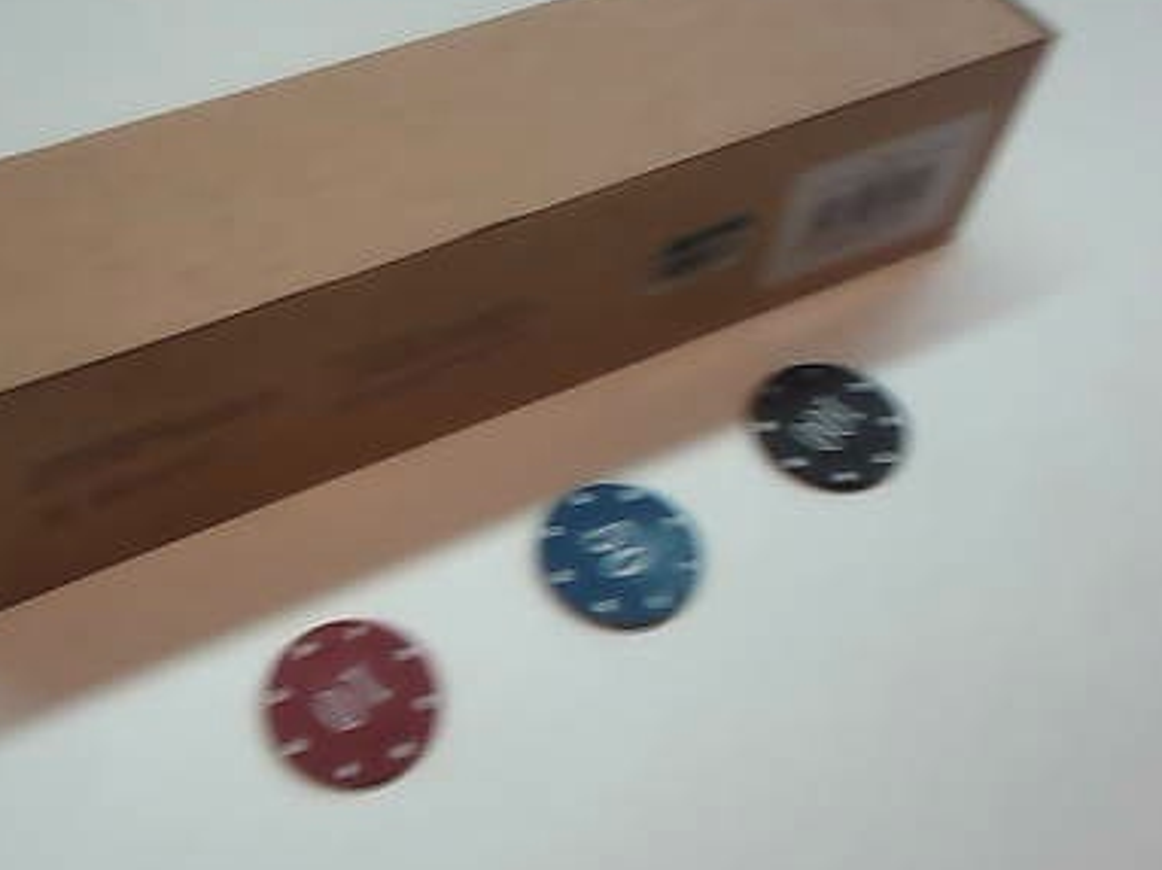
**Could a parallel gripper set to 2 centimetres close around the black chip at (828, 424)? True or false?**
False

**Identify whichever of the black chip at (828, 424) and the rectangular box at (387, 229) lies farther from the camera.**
The black chip

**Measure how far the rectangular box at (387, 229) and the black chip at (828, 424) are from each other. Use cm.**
About 13.2 centimetres

